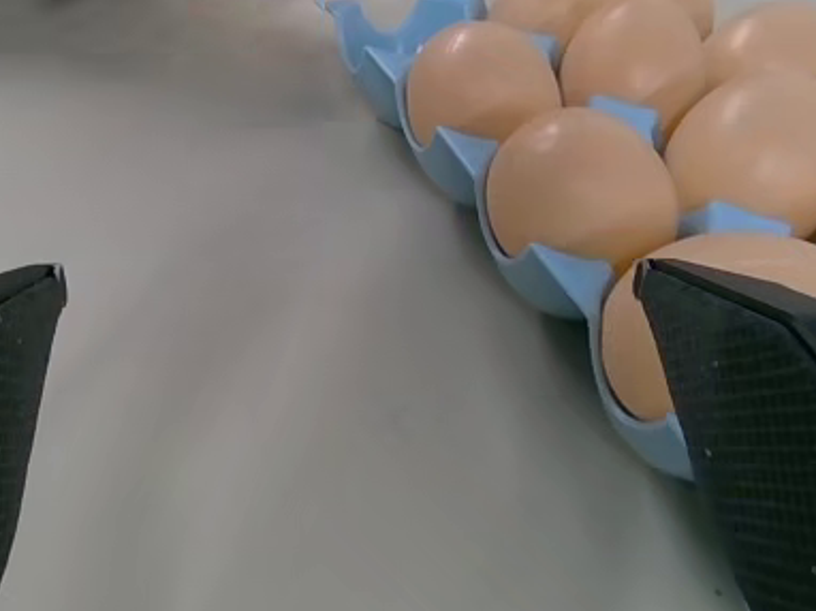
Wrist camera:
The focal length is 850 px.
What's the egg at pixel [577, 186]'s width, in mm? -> Around 42 mm
